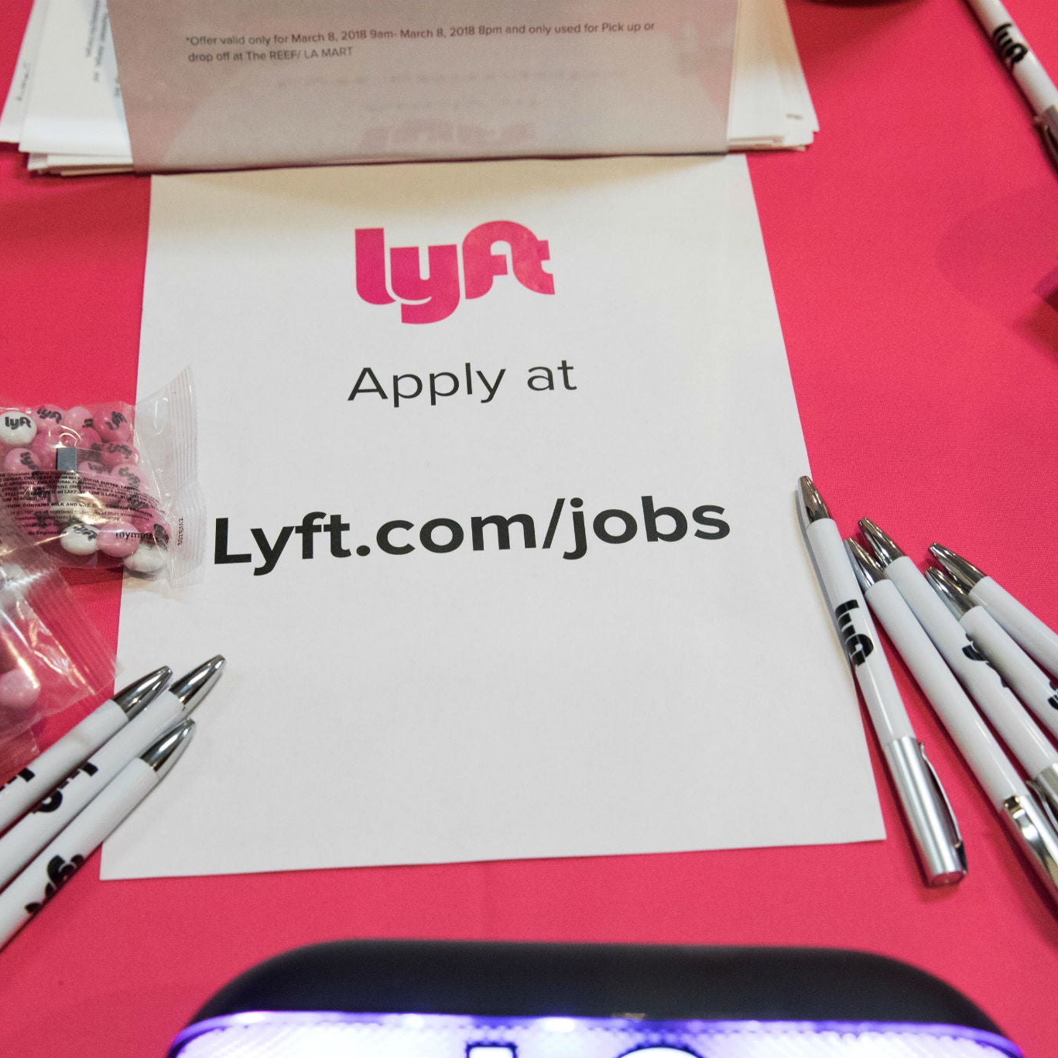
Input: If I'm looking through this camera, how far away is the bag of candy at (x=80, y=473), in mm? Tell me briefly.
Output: Maybe 439 mm.
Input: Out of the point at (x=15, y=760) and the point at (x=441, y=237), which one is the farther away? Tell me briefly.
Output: The point at (x=441, y=237) is the more distant one.
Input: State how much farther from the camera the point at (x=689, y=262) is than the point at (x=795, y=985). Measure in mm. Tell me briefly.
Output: Roughly 199 mm farther from the camera.
